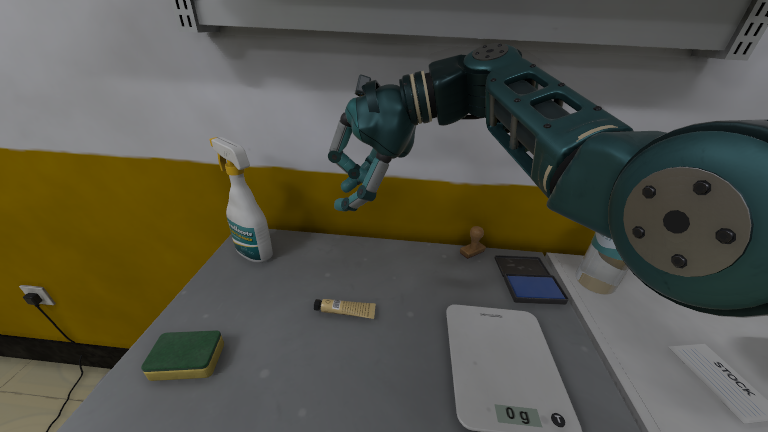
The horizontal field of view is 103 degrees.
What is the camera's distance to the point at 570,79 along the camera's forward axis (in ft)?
1.92

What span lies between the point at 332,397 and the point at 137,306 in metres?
0.99

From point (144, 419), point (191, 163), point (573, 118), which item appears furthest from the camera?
point (191, 163)

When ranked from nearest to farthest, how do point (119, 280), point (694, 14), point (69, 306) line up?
point (694, 14) → point (119, 280) → point (69, 306)

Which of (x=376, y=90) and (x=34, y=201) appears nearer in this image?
(x=376, y=90)

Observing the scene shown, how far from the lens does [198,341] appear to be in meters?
0.49

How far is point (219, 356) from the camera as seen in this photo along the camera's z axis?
0.51 meters

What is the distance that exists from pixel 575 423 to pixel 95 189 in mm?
1164

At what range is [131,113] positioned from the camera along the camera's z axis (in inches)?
27.59

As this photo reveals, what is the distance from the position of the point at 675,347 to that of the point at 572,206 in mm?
570

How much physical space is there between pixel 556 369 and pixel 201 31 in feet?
2.72

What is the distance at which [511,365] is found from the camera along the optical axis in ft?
1.63

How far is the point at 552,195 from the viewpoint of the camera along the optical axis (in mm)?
238

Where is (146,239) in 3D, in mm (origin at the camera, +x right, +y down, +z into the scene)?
(-694, 69, 901)

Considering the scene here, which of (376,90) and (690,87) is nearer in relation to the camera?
(376,90)

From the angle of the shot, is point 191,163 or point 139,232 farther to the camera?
point 139,232

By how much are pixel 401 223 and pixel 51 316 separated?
138.0 cm

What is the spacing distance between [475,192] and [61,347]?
1.70 m

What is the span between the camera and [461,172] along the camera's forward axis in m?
0.70

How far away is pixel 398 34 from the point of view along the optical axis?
0.52 m

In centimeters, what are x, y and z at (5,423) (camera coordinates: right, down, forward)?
(-136.3, 74.7, 111.1)

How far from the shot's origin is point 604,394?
481mm

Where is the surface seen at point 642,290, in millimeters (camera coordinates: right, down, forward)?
(571, 164, 681)
